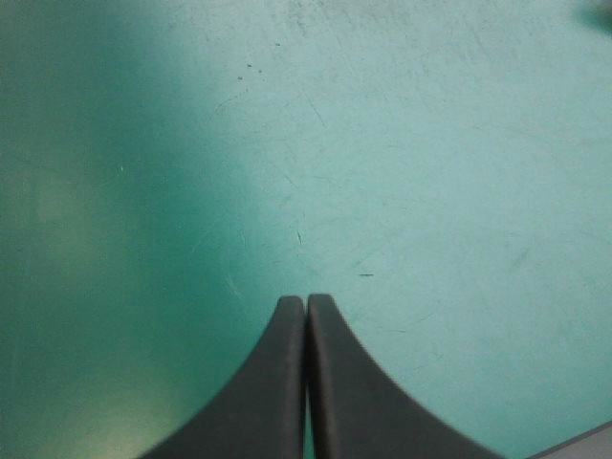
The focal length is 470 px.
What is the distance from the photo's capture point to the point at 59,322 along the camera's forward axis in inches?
12.12

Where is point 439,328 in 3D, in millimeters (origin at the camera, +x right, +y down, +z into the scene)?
(84, 75, 291)

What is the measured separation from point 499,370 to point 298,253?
139mm

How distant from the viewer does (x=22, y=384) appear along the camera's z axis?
296 millimetres

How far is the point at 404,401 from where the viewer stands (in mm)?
72

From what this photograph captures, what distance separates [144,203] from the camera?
13.14 inches

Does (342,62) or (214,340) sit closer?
(214,340)

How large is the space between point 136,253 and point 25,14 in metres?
0.241

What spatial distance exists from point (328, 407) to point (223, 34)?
36.0cm

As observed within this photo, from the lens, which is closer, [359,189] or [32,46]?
[359,189]

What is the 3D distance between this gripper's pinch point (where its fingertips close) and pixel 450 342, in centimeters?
19.7

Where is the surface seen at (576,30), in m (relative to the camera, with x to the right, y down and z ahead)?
(0.207, -0.134, 0.362)

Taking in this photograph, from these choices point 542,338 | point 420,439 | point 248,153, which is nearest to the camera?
point 420,439

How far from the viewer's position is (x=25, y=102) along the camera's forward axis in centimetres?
37.0

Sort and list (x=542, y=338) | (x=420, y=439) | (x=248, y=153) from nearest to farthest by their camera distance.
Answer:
(x=420, y=439), (x=542, y=338), (x=248, y=153)

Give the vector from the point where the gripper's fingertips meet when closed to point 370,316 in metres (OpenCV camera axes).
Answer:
(0.041, 0.038, 0.177)

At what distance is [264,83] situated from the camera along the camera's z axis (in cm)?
36.3

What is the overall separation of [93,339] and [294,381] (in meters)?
0.265

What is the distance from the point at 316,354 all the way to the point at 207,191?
0.258m

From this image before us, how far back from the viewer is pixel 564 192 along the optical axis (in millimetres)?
317

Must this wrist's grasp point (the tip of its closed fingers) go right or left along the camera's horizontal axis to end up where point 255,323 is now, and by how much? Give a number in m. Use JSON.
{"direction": "left", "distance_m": 0.031}

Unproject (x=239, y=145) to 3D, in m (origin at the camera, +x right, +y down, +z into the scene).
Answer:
(-0.046, -0.044, 0.345)

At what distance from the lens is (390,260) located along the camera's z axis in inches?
12.13

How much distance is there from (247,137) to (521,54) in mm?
214

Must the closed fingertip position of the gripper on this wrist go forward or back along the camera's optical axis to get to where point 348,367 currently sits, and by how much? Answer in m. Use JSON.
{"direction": "back", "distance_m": 0.037}

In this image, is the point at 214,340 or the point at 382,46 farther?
the point at 382,46

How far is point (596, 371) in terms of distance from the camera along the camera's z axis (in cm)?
27.7
